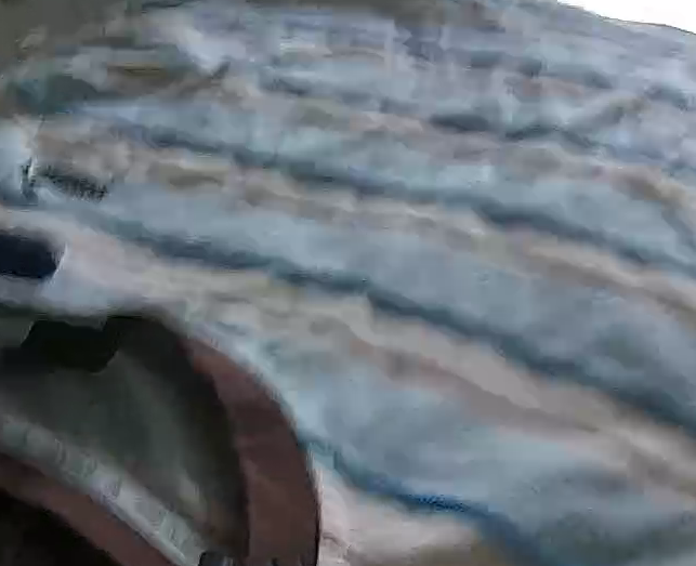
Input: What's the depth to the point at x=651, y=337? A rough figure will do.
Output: 10 inches
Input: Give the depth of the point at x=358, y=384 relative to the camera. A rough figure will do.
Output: 9 inches
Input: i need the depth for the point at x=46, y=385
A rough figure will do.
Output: 9 inches
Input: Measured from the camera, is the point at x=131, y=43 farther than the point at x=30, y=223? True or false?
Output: True
